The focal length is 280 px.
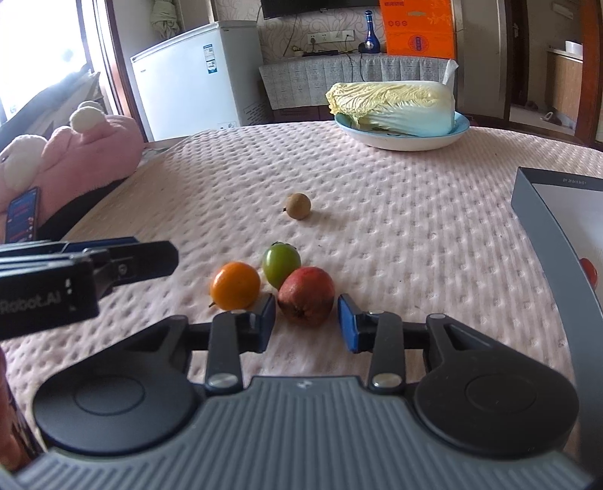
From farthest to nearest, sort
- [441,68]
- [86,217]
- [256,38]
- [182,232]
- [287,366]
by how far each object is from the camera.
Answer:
[256,38] → [441,68] → [86,217] → [182,232] → [287,366]

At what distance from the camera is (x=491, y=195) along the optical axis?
0.244 meters

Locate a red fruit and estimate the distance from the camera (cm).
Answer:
(306,295), 15.4 cm

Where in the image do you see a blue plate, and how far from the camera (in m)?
(403, 140), 0.313 m

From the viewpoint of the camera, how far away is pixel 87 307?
6.9 centimetres

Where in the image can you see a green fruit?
(281, 263)

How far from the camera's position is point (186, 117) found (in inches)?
67.88

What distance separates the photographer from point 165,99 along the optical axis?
5.412 ft

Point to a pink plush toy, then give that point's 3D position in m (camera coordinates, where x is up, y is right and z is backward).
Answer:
[82, 158], at (0.111, -0.340, -0.315)

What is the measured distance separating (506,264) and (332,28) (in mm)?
2087

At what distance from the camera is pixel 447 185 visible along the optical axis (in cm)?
26.9

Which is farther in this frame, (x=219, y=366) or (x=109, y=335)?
(x=109, y=335)

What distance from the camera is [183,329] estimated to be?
0.256 ft

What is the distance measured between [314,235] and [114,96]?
94.19 inches

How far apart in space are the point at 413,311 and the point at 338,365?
0.059m

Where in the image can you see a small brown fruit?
(298,206)

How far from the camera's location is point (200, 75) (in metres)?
1.493

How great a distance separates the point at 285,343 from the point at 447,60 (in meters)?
1.674

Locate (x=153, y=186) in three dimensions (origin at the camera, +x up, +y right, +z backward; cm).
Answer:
(6.7, -22.7, -36.9)

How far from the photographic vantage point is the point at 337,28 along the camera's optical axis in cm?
161.9

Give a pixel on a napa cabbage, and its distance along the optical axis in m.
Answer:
(396, 107), 0.341 m

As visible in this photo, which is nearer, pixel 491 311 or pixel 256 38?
pixel 491 311

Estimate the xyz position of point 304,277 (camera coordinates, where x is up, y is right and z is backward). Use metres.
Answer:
(-0.026, -0.001, -0.160)
